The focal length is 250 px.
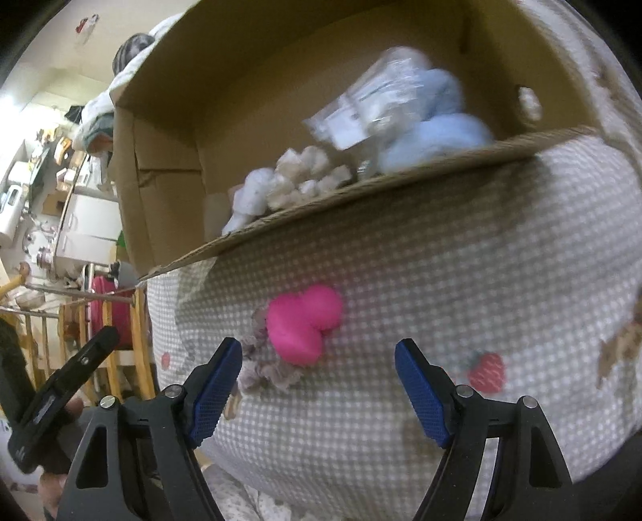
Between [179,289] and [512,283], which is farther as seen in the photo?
[179,289]

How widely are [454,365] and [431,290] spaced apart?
0.147 feet

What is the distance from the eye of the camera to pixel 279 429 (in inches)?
6.32

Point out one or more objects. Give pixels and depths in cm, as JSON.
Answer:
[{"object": "pink heart toy", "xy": [303, 323], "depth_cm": 14.1}, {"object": "scrunchie", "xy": [261, 369], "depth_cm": 16.8}]

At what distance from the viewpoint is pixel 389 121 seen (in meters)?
0.097

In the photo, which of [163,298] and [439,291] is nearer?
[439,291]

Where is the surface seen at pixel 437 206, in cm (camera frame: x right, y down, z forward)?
(6.4, -3.8, 11.9)

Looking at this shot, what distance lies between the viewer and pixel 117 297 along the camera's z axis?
3.708 ft

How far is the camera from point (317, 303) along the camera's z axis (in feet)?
0.462

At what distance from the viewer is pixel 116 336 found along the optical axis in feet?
0.458

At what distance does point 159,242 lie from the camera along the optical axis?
178 mm

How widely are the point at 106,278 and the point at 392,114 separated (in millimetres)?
2214

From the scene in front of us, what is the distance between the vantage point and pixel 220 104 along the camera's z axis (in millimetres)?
200

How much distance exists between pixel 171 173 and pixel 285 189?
0.473ft

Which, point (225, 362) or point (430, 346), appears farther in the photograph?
point (430, 346)

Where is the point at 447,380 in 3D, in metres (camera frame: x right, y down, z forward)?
(0.047, 0.038, 0.077)

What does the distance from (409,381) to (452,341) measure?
4.6 cm

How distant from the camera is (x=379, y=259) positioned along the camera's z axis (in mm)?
138
